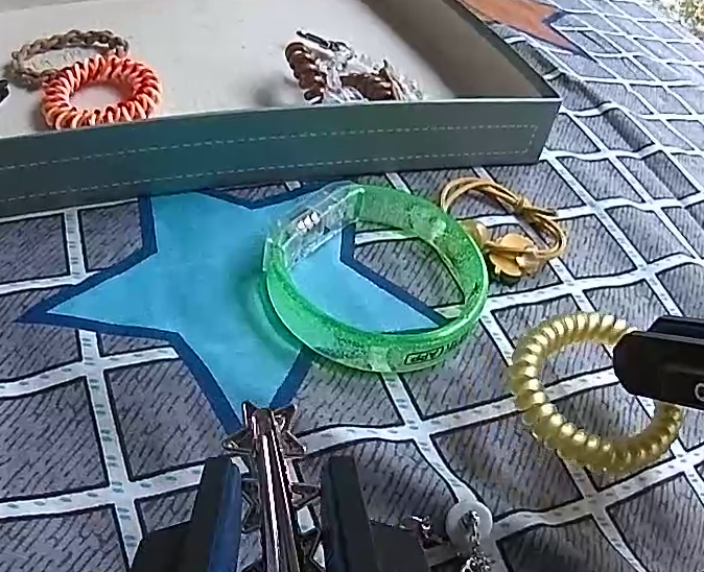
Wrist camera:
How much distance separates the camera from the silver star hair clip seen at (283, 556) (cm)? Close to 10.5 centimetres.
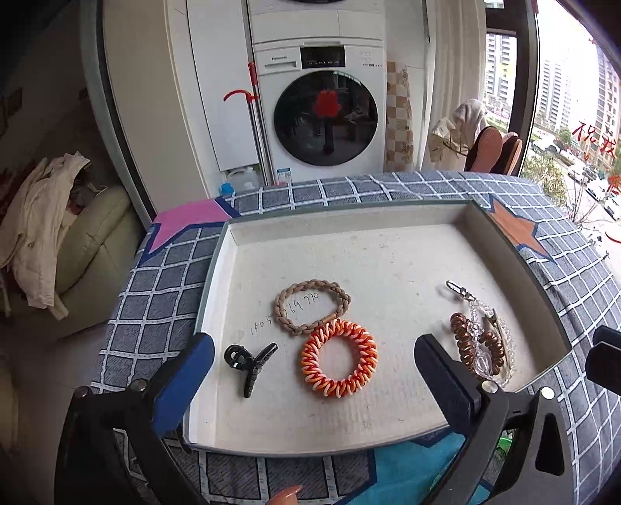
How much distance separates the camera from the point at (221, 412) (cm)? Close to 13.8 centimetres.
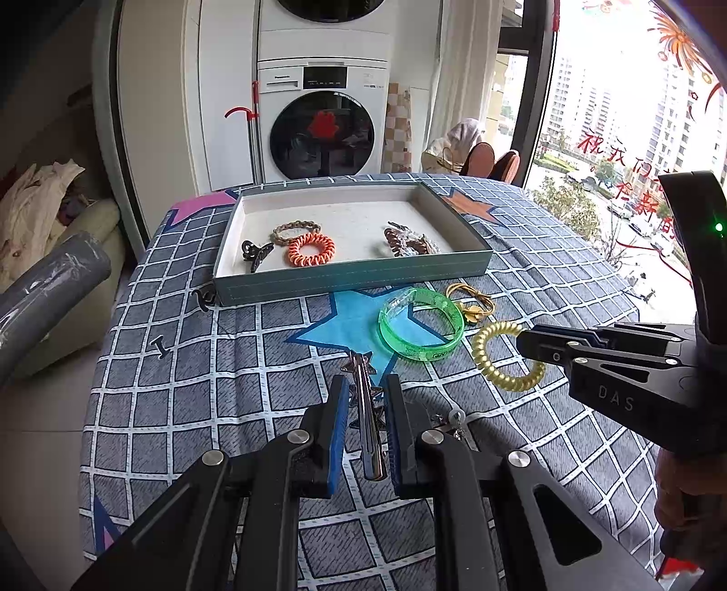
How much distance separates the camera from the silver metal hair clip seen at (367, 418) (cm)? Close to 11.2 centimetres.
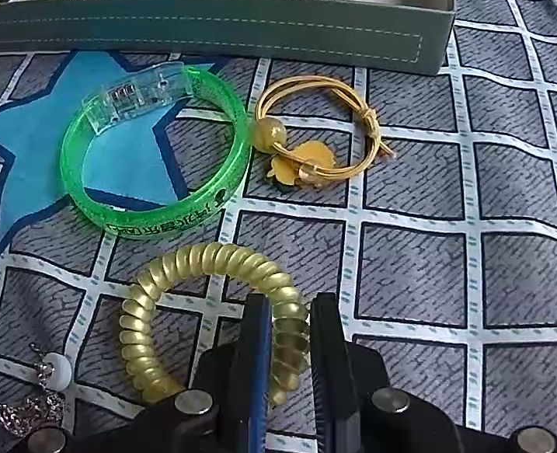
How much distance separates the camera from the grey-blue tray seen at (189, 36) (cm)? Close to 19.9 centimetres.
